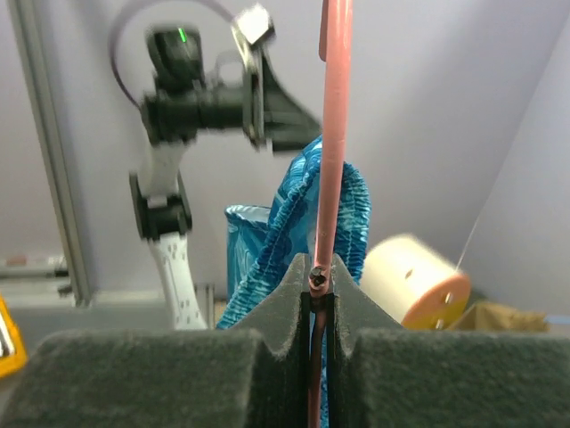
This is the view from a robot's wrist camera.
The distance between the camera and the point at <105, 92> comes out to 744mm.
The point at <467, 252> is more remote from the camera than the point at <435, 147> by 199mm.
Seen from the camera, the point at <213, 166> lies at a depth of 857mm.
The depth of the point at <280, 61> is 765mm.
